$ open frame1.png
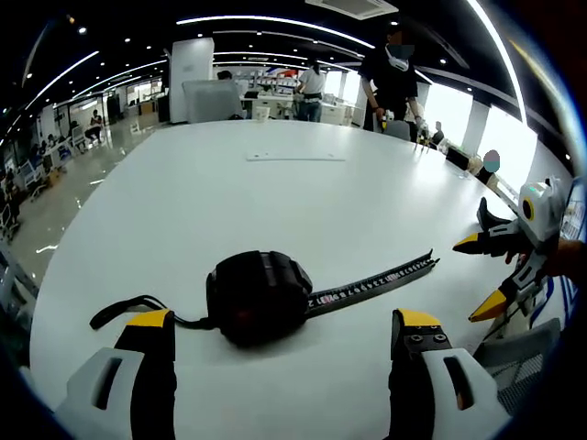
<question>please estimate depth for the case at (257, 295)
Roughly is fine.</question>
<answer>120 millimetres</answer>
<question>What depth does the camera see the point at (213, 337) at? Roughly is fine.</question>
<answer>160 millimetres</answer>
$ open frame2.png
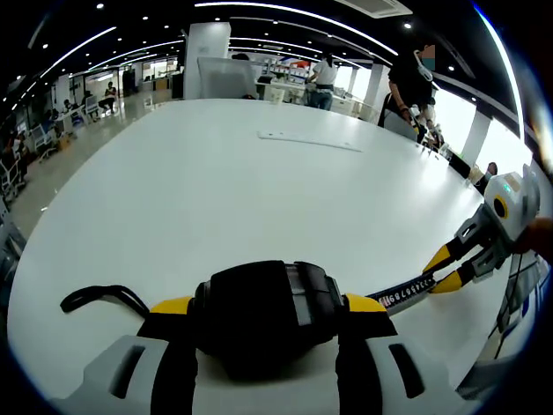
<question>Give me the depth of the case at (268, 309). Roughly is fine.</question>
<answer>68 millimetres</answer>
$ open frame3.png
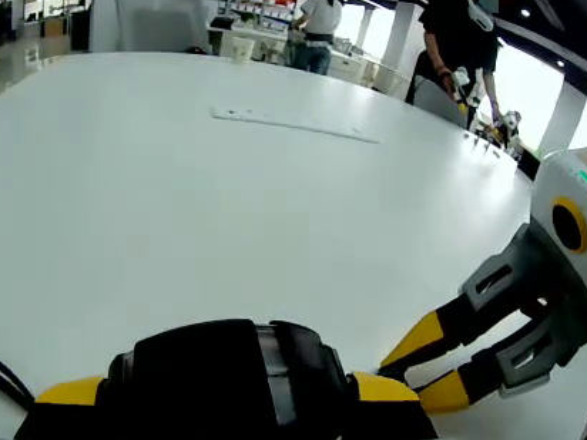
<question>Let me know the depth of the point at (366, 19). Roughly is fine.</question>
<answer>5366 millimetres</answer>
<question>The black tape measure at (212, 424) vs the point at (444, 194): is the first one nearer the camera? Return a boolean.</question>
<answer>true</answer>
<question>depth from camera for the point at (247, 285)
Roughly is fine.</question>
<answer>203 millimetres</answer>
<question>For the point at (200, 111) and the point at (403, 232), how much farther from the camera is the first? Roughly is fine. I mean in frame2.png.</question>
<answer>352 millimetres</answer>
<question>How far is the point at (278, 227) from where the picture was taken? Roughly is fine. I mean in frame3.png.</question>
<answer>262 millimetres</answer>
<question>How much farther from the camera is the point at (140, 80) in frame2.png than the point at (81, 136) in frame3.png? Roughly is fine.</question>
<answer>2938 millimetres</answer>
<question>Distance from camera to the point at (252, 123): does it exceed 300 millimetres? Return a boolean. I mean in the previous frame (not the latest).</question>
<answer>true</answer>
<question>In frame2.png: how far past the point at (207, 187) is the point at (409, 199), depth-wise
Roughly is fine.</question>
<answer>86 millimetres</answer>
